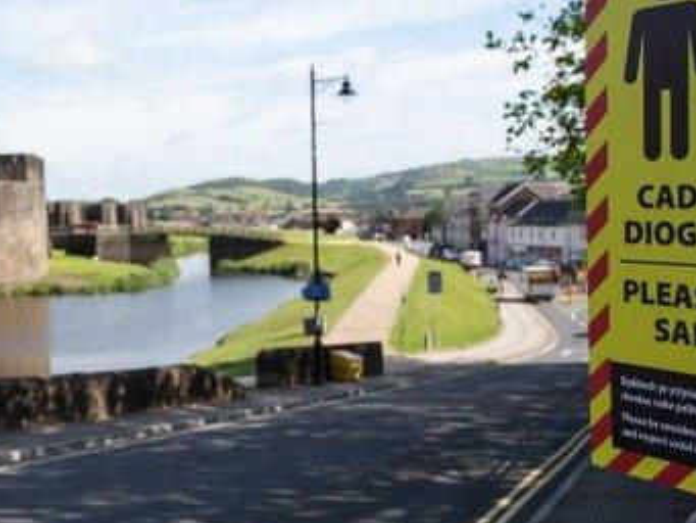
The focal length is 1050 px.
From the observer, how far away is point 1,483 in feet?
36.0

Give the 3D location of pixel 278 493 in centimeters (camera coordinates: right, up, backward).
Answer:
(-75, -237, -1092)

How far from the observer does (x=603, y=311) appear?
2.28 meters

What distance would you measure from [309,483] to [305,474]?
49 centimetres

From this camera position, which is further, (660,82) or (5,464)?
(5,464)

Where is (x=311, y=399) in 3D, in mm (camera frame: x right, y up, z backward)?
(-852, -2907, -22593)

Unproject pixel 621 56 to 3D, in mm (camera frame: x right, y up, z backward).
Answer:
(536, 413, -2197)

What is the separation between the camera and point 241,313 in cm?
5602

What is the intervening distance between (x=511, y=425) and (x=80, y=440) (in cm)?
675

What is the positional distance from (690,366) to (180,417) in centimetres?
1653

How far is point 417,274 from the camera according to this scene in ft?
221

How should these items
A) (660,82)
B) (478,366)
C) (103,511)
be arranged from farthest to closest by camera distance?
(478,366)
(103,511)
(660,82)

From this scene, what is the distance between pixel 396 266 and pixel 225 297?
17335mm

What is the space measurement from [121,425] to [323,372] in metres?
11.3

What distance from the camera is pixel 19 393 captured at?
15366mm

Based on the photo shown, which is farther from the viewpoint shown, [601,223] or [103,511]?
[103,511]

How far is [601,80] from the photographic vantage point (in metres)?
2.24

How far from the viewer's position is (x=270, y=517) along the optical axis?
9.78 metres

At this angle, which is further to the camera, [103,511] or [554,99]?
[554,99]

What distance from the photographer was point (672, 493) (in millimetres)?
11157

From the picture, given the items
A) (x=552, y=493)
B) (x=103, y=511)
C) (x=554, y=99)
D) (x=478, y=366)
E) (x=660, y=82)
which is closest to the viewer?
(x=660, y=82)

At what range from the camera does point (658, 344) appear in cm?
220

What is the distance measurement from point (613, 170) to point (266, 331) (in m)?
42.0
